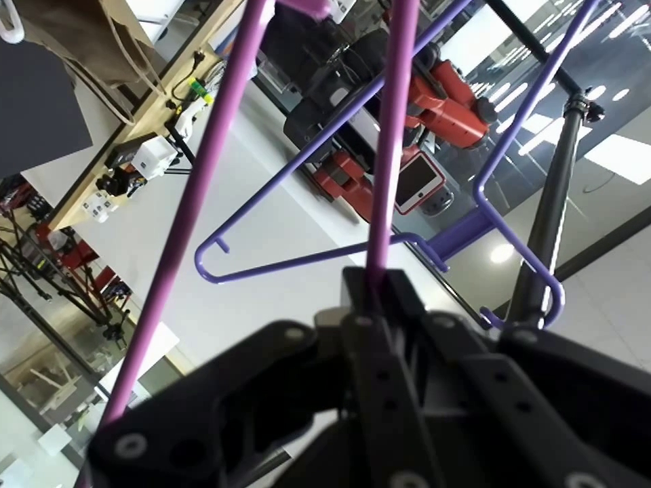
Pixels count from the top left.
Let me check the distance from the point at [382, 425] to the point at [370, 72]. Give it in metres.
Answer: approximately 2.35 m
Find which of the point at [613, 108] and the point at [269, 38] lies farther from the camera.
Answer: the point at [613, 108]
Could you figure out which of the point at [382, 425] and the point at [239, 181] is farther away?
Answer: the point at [239, 181]
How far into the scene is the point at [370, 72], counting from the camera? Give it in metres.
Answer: approximately 2.29 m
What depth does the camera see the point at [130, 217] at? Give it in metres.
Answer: approximately 2.39 m
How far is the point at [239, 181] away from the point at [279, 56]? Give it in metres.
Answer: approximately 0.61 m
